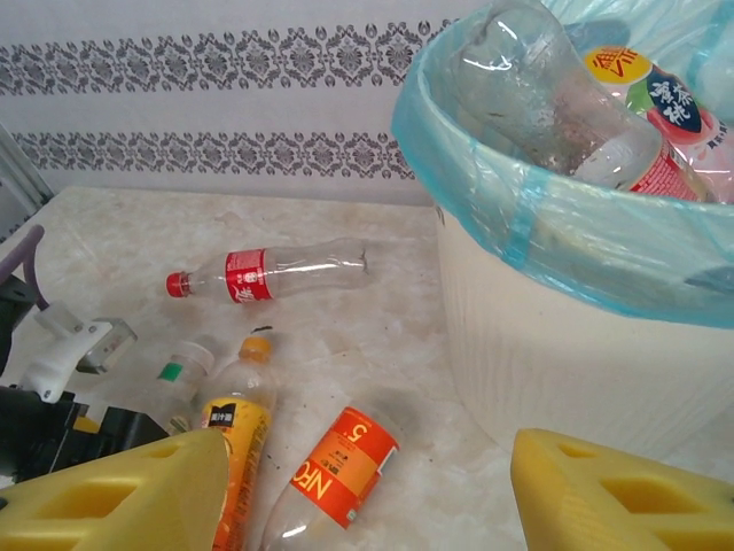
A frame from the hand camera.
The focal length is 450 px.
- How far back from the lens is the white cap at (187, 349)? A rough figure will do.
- roughly 47 cm
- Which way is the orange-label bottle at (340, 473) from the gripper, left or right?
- left
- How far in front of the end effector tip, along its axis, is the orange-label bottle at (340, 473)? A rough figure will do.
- roughly 18 cm
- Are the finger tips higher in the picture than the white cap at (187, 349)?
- no
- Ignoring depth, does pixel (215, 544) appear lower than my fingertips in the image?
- yes
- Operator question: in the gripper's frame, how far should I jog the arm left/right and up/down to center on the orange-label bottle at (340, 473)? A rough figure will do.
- 2 cm left, 21 cm down
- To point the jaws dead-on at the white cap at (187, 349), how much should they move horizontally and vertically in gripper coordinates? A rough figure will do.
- 19 cm left, 20 cm down
